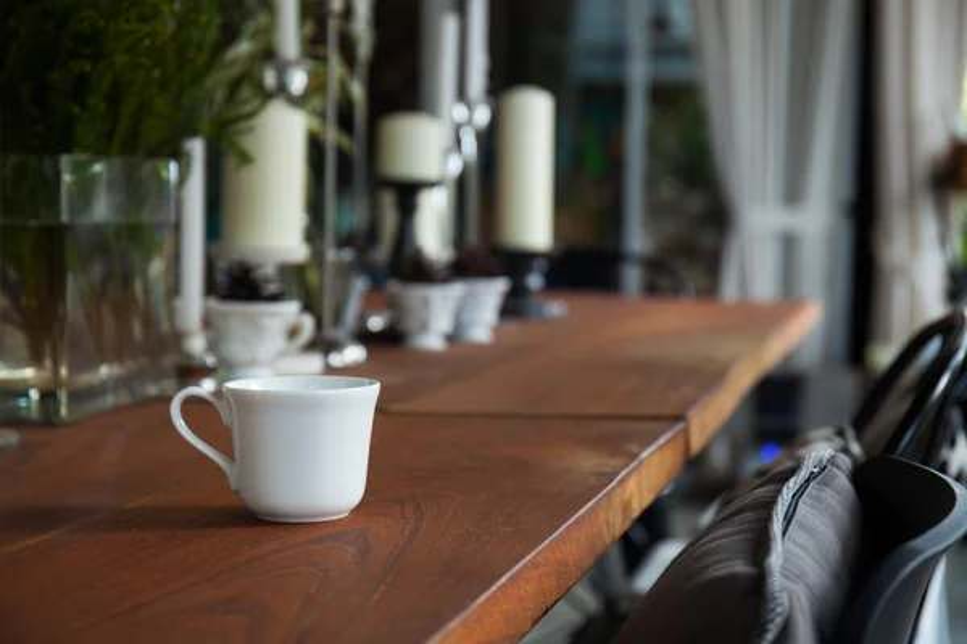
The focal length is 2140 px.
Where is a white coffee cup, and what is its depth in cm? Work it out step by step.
Position in the image: (292, 443)
Edge pixels: (171, 416), (368, 459)
Size in pixels = √((368 − 171)² + (459 − 416)²) = 202 px
Physical size ≈ 12.1 cm
Distance from the camera = focal length × physical size / size in pixels = 2140 × 12.1 / 202 = 128.2 cm
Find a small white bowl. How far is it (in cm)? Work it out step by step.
Position in the image: (426, 313)
Edge pixels: (419, 284), (432, 350)
Size in pixels = √((432 − 419)² + (350 − 284)²) = 67 px
Physical size ≈ 6.5 cm
Distance from the camera = focal length × physical size / size in pixels = 2140 × 6.5 / 67 = 207.6 cm
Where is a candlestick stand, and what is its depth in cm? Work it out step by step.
Position in the image: (405, 219)
Edge pixels: (397, 277), (408, 181)
Size in pixels = √((408 − 397)² + (277 − 181)²) = 97 px
Physical size ≈ 9.9 cm
Distance from the camera = focal length × physical size / size in pixels = 2140 × 9.9 / 97 = 218.4 cm
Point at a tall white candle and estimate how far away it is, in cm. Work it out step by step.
Position in the image: (192, 240)
Edge pixels: (189, 334), (195, 137)
Size in pixels = √((195 − 189)² + (334 − 137)²) = 197 px
Physical size ≈ 16.9 cm
Distance from the camera = focal length × physical size / size in pixels = 2140 × 16.9 / 197 = 183.6 cm
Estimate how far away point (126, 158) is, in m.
1.564
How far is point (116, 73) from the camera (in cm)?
152.8
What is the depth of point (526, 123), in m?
2.487
